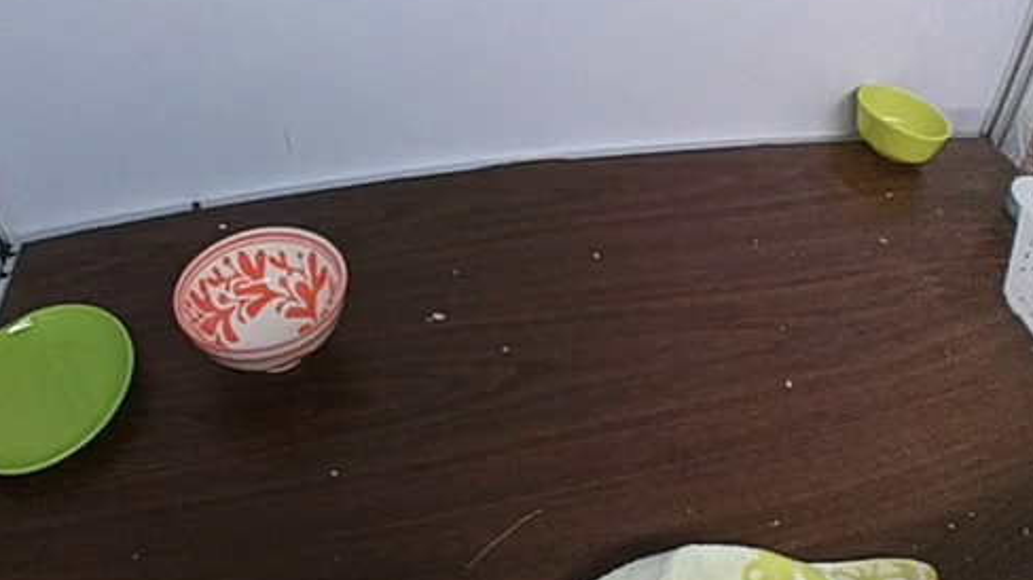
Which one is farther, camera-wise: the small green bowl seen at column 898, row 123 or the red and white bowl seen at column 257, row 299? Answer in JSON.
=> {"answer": "small green bowl"}
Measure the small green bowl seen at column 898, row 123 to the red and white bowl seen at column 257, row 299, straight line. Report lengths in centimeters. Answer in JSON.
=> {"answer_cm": 69.6}
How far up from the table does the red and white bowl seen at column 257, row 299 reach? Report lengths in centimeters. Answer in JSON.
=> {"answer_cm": 5.7}
